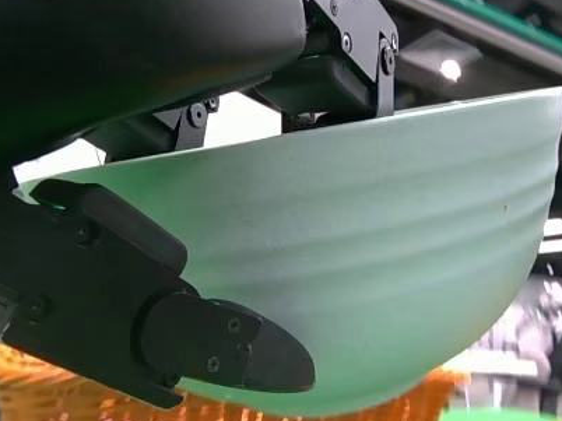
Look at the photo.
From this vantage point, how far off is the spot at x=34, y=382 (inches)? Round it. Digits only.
9
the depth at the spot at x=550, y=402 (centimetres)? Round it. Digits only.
170
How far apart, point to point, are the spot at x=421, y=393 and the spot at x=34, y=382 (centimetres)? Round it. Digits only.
21
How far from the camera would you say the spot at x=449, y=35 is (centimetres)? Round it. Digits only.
417
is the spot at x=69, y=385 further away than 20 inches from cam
Nope
